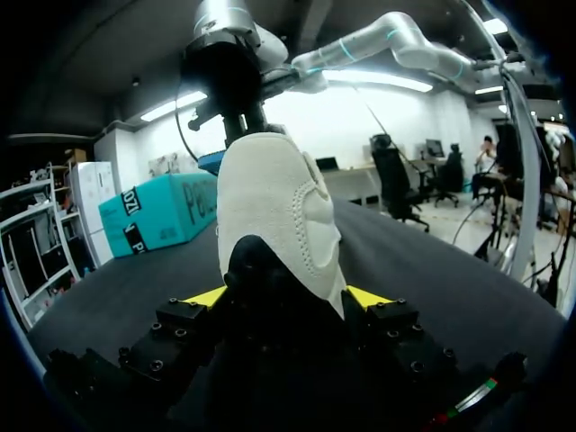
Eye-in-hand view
The z-distance from the camera to the shoe at (271, 207) is 0.3 ft.
The additional distance from the camera to pixel (153, 141), beyond pixel (430, 240), is 8.5 ft.
Relative to the camera, pixel (440, 173) is deeper than pixel (406, 351) by 8.3 ft.
